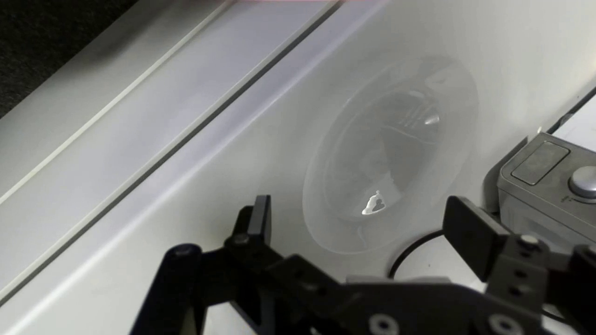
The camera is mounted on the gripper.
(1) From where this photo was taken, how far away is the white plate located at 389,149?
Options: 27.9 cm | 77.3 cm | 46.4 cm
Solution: 27.9 cm
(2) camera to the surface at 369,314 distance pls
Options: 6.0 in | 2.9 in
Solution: 2.9 in
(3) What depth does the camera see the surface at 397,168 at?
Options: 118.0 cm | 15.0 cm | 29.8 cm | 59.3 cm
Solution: 29.8 cm
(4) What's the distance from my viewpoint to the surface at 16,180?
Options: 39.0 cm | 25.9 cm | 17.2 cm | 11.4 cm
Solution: 39.0 cm
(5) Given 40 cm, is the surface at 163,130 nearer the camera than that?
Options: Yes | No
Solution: Yes
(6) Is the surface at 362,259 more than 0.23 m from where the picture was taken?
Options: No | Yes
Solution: Yes
